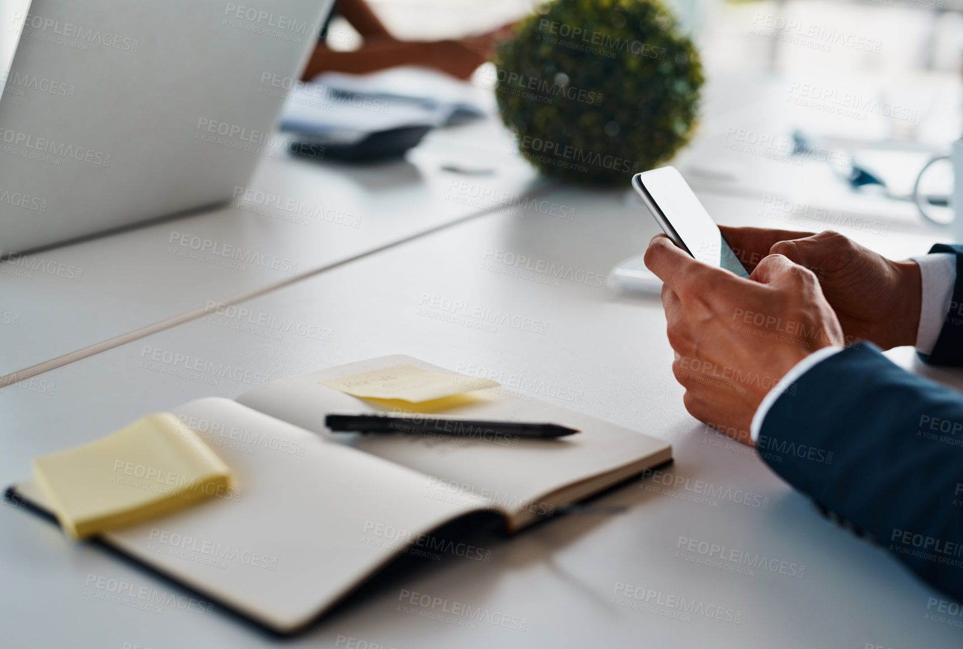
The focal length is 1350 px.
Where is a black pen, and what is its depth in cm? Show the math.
Position in the image: (438, 426)
Edge pixels: (324, 420), (577, 431)
Span in pixels = √((577 − 324)² + (431 − 420)²) = 253 px
Actual span ≈ 12.6 cm
Distance = focal length × actual span / span in pixels = 1350 × 12.6 / 253 = 67.2 cm
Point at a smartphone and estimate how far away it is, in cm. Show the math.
Position in the image: (685, 217)
Edge pixels: (643, 172), (740, 276)
Span in pixels = √((740 − 643)² + (276 − 172)²) = 142 px
Actual span ≈ 8.6 cm
Distance = focal length × actual span / span in pixels = 1350 × 8.6 / 142 = 81.8 cm
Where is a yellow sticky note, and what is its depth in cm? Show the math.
Position in the image: (131, 476)
Edge pixels: (46, 493), (220, 459)
Span in pixels = √((220 − 46)² + (493 − 459)²) = 177 px
Actual span ≈ 8.0 cm
Distance = focal length × actual span / span in pixels = 1350 × 8.0 / 177 = 61.0 cm
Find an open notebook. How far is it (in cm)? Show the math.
Position in the image: (355, 490)
Edge pixels: (18, 495), (663, 442)
Span in pixels = √((663 − 18)² + (495 − 442)²) = 647 px
Actual span ≈ 29.8 cm
Distance = focal length × actual span / span in pixels = 1350 × 29.8 / 647 = 62.2 cm
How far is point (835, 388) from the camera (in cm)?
64.7
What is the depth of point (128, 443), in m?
0.632
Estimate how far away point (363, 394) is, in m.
0.703
